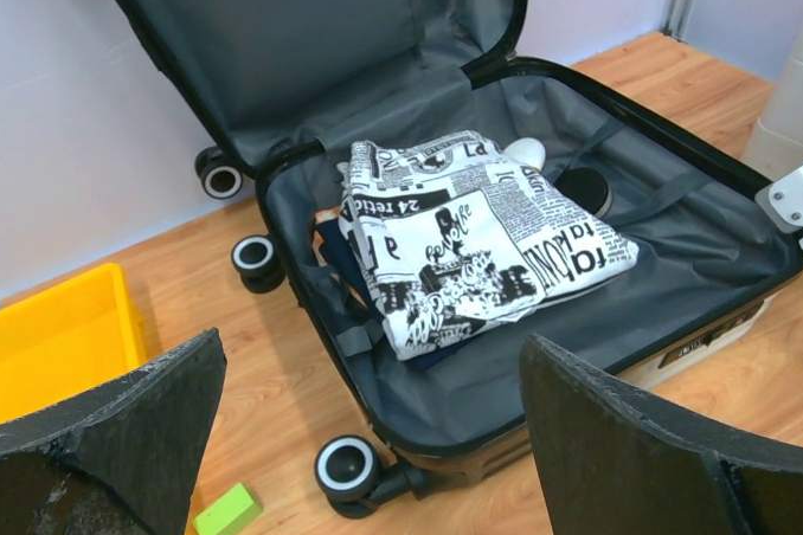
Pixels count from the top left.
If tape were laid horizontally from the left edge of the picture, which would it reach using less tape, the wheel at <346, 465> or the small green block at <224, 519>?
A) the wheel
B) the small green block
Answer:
B
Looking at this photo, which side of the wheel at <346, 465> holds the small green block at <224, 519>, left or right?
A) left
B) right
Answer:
A
